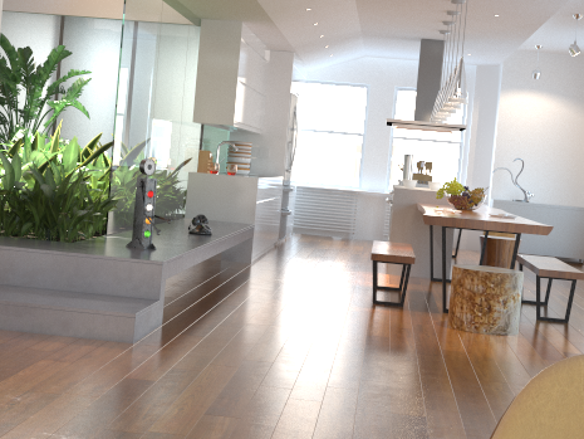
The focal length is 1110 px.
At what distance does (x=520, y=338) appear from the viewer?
7.09 meters

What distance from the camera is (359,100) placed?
1562 cm

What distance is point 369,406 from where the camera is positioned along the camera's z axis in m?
4.67

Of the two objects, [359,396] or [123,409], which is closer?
[123,409]

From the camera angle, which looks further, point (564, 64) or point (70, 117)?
point (564, 64)

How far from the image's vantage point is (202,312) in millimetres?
6996

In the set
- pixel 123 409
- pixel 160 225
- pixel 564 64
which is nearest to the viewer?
pixel 123 409

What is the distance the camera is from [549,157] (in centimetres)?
1476

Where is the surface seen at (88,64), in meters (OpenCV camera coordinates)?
(-2.08, -1.58, 11.30)

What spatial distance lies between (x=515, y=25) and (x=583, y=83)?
3.97 m

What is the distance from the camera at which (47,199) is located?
6.82 metres

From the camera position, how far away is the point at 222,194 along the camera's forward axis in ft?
34.7

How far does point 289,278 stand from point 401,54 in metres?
6.04

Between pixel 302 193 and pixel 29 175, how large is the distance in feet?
27.7

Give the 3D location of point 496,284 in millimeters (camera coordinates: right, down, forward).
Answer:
(1305, 416, 7136)

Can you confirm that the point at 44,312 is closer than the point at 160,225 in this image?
Yes

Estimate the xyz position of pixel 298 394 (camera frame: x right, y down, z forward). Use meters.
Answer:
(0.03, 0.75, 4.79)

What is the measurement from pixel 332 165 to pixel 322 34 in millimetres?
3866

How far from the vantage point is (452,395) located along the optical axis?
5067 mm

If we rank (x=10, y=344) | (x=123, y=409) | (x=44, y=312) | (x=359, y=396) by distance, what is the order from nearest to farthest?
(x=123, y=409) < (x=359, y=396) < (x=10, y=344) < (x=44, y=312)

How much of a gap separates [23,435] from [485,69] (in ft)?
40.5

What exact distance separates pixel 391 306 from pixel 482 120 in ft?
24.9

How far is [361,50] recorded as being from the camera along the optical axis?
14510 millimetres
